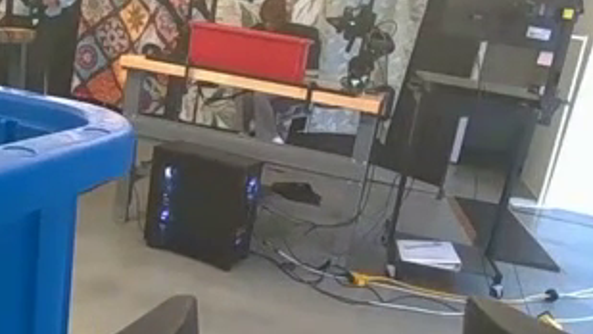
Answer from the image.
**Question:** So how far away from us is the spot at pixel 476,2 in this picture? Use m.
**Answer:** 2.98 meters or so.

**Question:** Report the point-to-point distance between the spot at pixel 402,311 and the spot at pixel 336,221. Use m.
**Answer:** It's about 0.60 meters.

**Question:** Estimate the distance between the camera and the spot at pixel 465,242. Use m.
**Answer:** Somewhere near 3.51 meters.

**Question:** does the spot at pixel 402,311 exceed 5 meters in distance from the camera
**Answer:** No

